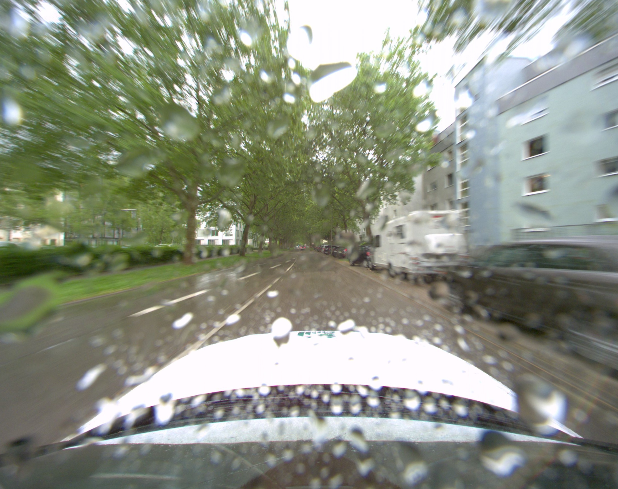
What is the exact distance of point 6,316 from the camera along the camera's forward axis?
5767 millimetres

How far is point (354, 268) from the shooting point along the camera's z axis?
1566 centimetres

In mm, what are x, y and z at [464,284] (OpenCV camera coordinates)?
(3116, 851, 4765)

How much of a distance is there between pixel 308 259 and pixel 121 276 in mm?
17855

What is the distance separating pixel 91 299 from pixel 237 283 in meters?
4.70

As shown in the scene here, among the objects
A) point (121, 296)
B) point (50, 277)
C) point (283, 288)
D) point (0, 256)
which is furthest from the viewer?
point (50, 277)

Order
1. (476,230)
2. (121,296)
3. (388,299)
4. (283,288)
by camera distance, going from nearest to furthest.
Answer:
(388,299) < (283,288) < (121,296) < (476,230)

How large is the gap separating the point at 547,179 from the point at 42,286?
2884 centimetres

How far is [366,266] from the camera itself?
1573 centimetres

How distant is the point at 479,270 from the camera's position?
4444 millimetres

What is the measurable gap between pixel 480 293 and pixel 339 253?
22057 mm

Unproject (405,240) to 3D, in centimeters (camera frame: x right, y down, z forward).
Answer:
(358, -12, 894)

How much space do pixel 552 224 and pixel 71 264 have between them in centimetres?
3077

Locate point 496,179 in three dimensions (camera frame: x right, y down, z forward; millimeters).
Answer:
(15409, -5305, 19466)

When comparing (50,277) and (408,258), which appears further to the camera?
(50,277)

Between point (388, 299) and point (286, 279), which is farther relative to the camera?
point (286, 279)

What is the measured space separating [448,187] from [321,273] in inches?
840

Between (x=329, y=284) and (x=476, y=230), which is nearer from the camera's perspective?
(x=329, y=284)

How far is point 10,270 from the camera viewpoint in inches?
408

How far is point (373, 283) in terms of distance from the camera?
9.46m

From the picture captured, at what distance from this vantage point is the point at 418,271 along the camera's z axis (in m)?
8.53

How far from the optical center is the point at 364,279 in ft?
34.9

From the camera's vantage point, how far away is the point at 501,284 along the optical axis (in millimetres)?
3921
